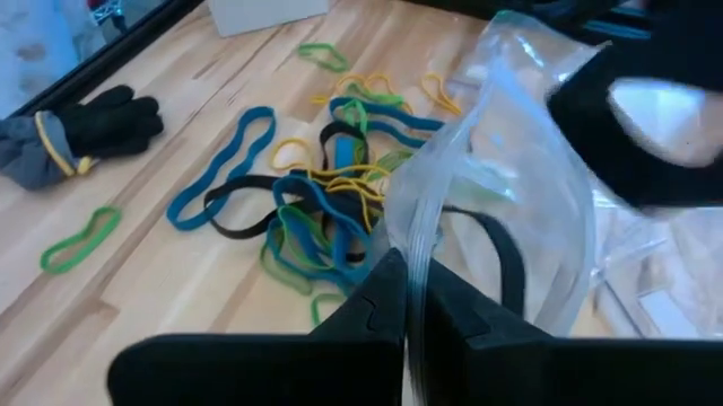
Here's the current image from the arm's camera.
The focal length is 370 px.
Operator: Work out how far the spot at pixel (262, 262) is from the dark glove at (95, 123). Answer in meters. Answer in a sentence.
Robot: A string stretched from the spot at pixel (262, 262) to the dark glove at (95, 123) would measure 0.227 meters.
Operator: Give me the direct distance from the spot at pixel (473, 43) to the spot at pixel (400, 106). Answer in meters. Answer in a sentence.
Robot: A straight line from the spot at pixel (473, 43) to the spot at pixel (400, 106) would be 0.159 meters long.
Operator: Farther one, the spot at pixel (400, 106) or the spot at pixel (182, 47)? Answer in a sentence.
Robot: For the spot at pixel (400, 106) versus the spot at pixel (182, 47), the deeper object is the spot at pixel (182, 47).
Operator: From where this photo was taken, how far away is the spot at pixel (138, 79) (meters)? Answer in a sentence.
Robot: The photo places the spot at pixel (138, 79) at a depth of 0.450 meters.
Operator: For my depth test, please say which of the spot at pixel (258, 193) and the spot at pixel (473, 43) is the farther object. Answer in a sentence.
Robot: Of the spot at pixel (258, 193) and the spot at pixel (473, 43), the one farther from the camera is the spot at pixel (473, 43).
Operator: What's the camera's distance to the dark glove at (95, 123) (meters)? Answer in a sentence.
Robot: The dark glove at (95, 123) sits 0.360 meters from the camera.
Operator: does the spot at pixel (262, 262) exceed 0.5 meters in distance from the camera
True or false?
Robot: False
